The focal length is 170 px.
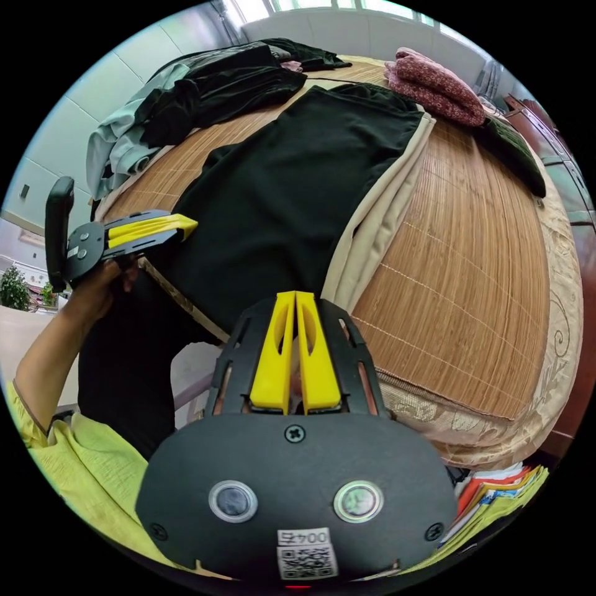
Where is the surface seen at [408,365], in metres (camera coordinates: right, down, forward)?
(0.115, 0.066, 0.151)

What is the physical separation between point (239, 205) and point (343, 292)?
0.571 ft

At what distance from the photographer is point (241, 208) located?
0.198m

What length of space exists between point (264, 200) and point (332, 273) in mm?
137

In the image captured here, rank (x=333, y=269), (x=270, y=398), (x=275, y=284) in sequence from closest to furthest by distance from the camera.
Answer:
(x=270, y=398) → (x=333, y=269) → (x=275, y=284)

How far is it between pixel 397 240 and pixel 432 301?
8.0cm

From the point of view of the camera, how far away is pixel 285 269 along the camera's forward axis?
18.1cm

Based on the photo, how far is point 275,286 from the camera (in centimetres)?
18.1

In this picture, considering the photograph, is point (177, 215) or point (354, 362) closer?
point (354, 362)

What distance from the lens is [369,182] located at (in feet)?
0.535

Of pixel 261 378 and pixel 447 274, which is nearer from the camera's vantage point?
pixel 261 378

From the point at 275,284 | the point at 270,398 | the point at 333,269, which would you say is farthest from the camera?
the point at 275,284

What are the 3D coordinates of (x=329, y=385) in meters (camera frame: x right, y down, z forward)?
(0.013, 0.034, 0.064)

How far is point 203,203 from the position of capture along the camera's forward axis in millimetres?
206

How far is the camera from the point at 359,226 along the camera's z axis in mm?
143

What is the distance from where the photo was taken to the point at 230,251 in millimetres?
193

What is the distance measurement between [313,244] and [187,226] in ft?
0.566

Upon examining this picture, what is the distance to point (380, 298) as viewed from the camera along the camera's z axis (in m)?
0.167

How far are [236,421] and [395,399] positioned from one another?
173 millimetres

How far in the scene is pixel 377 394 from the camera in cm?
6.1

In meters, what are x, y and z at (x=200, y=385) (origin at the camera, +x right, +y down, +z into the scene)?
(-0.360, 0.305, 0.533)

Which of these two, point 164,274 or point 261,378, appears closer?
point 261,378

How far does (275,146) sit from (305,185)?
0.105 metres
